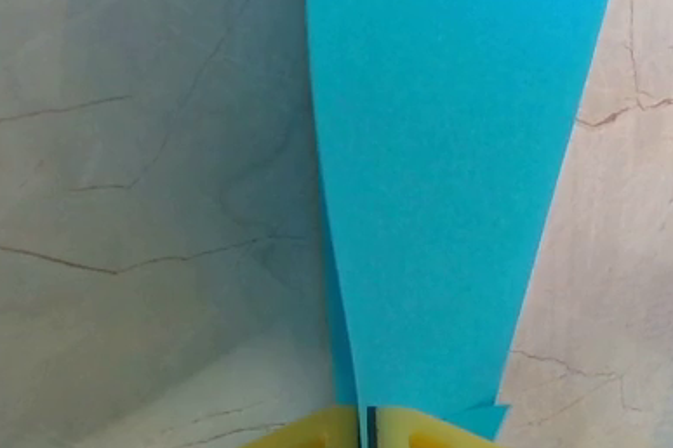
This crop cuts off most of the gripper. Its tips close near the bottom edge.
Q: Homework: given the wrist camera view, must the robot's hand move up or down to point directly at the teal-blue paper plane at x=444, y=82? Reply in plain English.
A: Needs to go up.
Q: Measure the sideways offset of the teal-blue paper plane at x=444, y=82 from the jaws. (Unit: centimeters) Reply in plain English.
A: Something like 1.3 centimeters right.
Q: After going 7 centimeters forward, am I still short of the teal-blue paper plane at x=444, y=82? True or false?
A: False.
